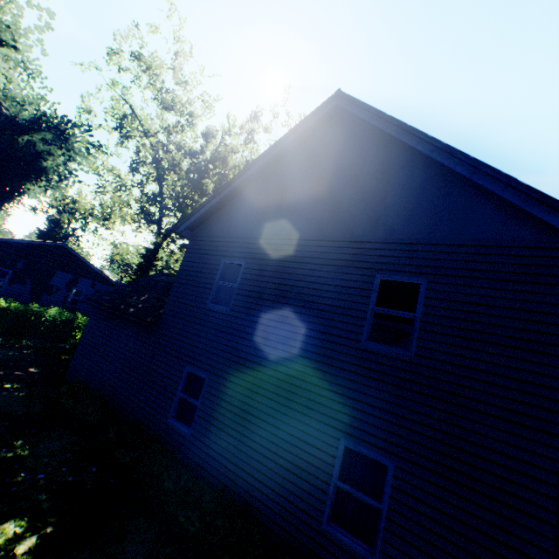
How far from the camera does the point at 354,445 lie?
544cm

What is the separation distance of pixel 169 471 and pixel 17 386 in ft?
24.9

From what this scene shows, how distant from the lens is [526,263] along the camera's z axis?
4.98m

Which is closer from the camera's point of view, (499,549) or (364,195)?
(499,549)

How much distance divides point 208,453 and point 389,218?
24.1ft

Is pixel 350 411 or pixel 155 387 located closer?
pixel 350 411

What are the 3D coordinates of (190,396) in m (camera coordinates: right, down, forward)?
(-2.71, 3.56, 8.54)

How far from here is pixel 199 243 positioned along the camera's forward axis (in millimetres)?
10148

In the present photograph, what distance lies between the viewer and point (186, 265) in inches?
399

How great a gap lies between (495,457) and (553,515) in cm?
82

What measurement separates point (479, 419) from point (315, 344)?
10.6 feet

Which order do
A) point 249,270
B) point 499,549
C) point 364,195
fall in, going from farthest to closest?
1. point 249,270
2. point 364,195
3. point 499,549

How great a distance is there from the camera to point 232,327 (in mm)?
8039

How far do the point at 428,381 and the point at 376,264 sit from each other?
103 inches

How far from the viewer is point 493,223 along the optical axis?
5.45m

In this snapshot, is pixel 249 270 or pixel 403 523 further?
pixel 249 270

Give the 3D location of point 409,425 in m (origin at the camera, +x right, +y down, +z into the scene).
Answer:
(2.37, 2.67, 5.10)

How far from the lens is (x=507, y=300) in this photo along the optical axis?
16.2 feet

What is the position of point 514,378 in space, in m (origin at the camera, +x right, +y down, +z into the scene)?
(3.84, 1.62, 4.56)

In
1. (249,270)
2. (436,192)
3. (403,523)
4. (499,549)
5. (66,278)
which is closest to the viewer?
(499,549)

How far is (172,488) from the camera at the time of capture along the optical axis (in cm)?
588

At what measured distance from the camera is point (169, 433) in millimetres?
7996

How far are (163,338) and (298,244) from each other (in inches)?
220
